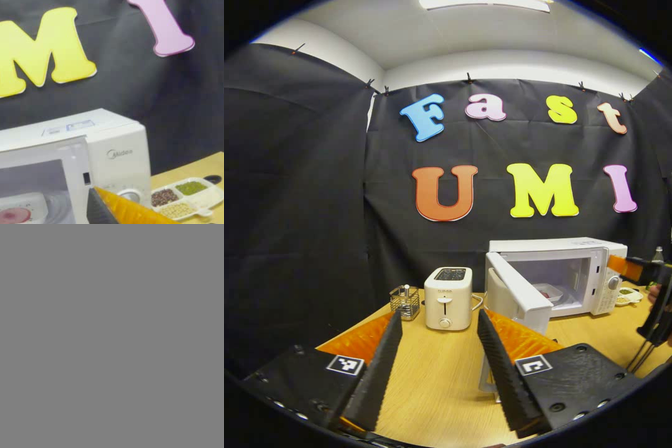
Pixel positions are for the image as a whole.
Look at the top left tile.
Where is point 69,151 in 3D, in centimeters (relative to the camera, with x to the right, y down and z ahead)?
(-6.0, 6.6, 32.9)

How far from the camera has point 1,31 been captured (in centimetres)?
68.1

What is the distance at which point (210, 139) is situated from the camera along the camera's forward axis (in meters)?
0.83

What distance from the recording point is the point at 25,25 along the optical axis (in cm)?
70.5

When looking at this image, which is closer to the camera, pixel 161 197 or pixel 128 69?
pixel 161 197

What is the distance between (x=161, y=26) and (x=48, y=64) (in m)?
0.45

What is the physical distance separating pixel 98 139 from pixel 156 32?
0.63 metres

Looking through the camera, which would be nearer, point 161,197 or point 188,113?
point 161,197

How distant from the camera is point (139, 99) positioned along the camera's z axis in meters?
0.78

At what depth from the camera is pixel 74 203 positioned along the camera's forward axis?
342 mm

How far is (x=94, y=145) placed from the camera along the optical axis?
30.4 cm

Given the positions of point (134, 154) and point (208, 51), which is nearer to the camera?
point (134, 154)

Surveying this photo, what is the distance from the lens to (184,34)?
80.7 cm

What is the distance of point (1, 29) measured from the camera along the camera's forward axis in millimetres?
680

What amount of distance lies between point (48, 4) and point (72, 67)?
28.8 cm

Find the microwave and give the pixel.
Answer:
[55,177]

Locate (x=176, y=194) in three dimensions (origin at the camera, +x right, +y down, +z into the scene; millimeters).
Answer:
(180, 226, 523)

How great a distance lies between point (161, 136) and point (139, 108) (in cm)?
14.3
